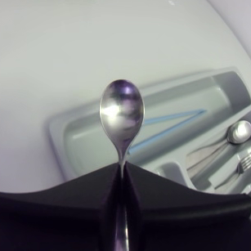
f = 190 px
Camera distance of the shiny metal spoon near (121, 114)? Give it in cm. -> 10.7 cm
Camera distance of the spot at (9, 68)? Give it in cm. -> 21.6 cm
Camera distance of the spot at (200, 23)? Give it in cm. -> 44.7 cm
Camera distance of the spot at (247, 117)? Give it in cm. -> 31.5 cm
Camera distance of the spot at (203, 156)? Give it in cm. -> 27.7 cm
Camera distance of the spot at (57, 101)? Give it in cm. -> 22.8 cm
